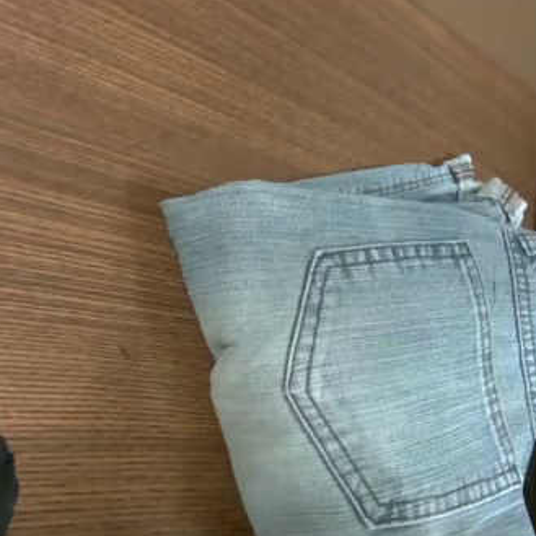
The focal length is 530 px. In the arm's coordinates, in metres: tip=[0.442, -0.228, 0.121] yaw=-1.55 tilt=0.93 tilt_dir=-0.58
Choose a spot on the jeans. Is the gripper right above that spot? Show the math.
Jeans: at (406, 318)
Spot straight below the gripper: (59, 439)
Error right in the picture ~ 0.144 m
Error up in the picture ~ 0.056 m
Picture right, in the arm's axes = (cos(yaw), sin(yaw)) = (cos(-1.55), sin(-1.55)) = (0.021, -1.000)
Picture up, in the arm's axes = (-sin(yaw), cos(yaw)) = (1.000, 0.021)
Move = error right * picture right + error up * picture up = 0.144 * (0.021, -1.000) + 0.056 * (1.000, 0.021) = (0.059, -0.143) m
Target = tip + move = (0.442, -0.228) + (0.059, -0.143) = (0.501, -0.371) m
Length of the move = sqrt(0.059**2 + (-0.143)**2) = 0.155 m
Lined up (within 0.02 m)? 0.155 >= 0.02, so no
